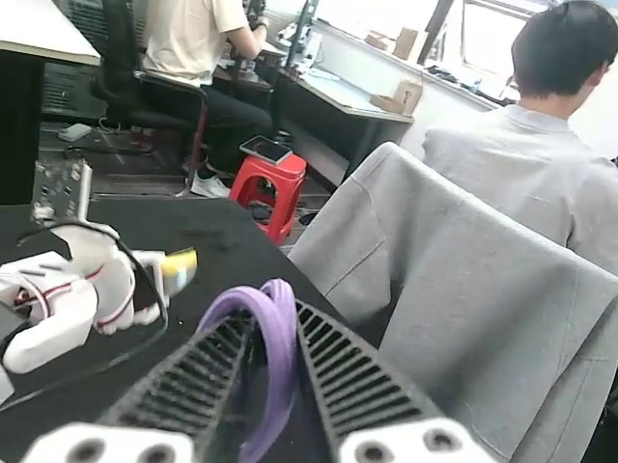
Quick one: depth of the spot at pixel <595, 172>, in inches? Tell me briefly.
Answer:
The spot at pixel <595, 172> sits about 32.5 inches away.
Quick one: depth of the spot at pixel <596, 48>, in inches? Tell me briefly.
Answer:
The spot at pixel <596, 48> sits about 34.8 inches away.
Quick one: depth of the spot at pixel <547, 428>, in inches? Tell me briefly.
Answer:
The spot at pixel <547, 428> sits about 26.6 inches away.
Quick one: depth of the spot at pixel <147, 105>, in inches? Tell me briefly.
Answer:
The spot at pixel <147, 105> sits about 73.4 inches away.
Quick one: depth of the spot at pixel <369, 128>, in inches? Tell me briefly.
Answer:
The spot at pixel <369, 128> sits about 95.0 inches away.
Quick one: depth of the spot at pixel <517, 424>, in inches? Tell me briefly.
Answer:
The spot at pixel <517, 424> sits about 26.9 inches away.
